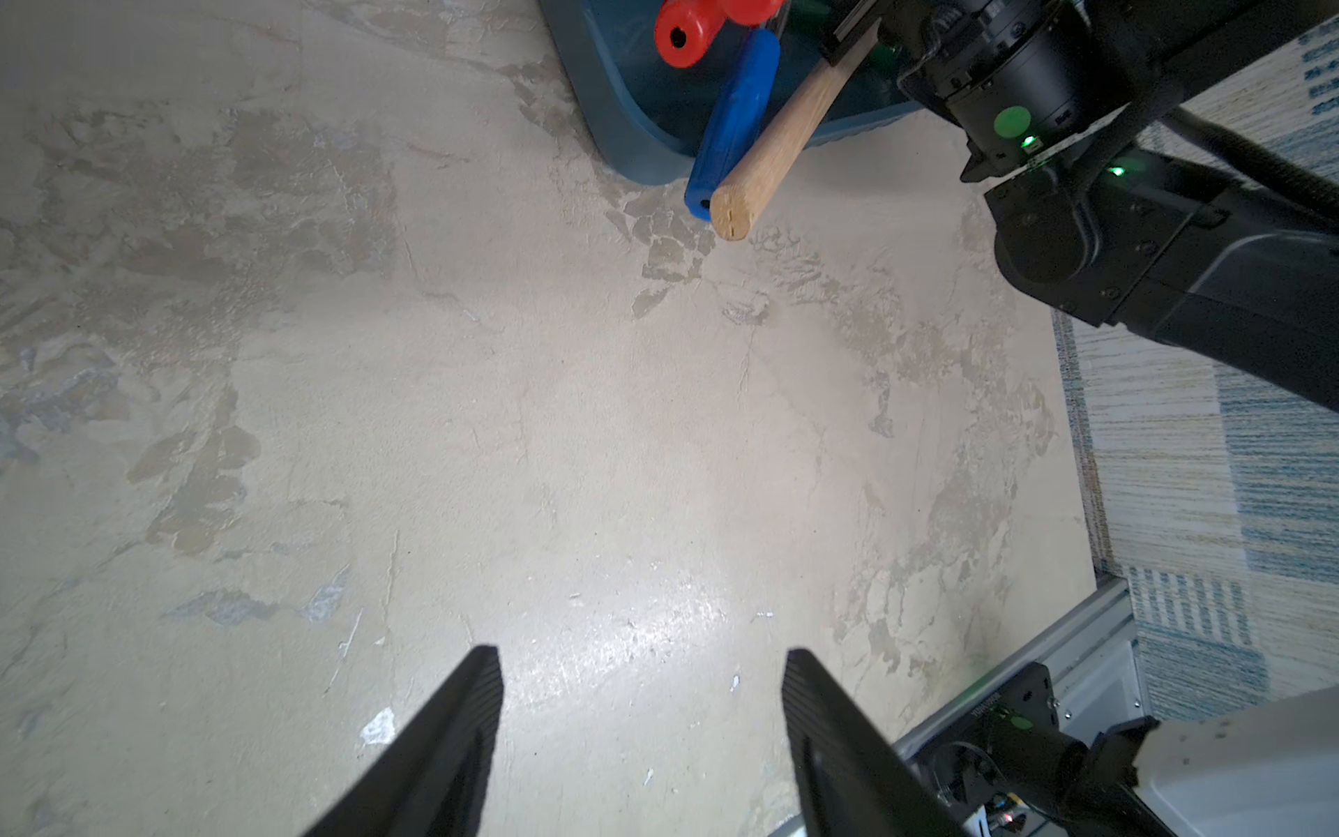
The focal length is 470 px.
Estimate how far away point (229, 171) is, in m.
0.232
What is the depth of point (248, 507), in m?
0.226
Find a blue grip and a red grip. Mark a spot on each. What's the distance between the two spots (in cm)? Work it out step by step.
Blue grip: pixel (736, 117), depth ≈ 25.4 cm
Red grip: pixel (681, 47), depth ≈ 20.9 cm
Difference in the image plane ≈ 3.3 cm
Depth difference = 25.4 - 20.9 = 4.5 cm
Total distance = sqrt(difference in the image plane^2 + depth difference^2) = sqrt(3.3^2 + 4.5^2) = 5.6 cm
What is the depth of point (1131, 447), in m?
0.549
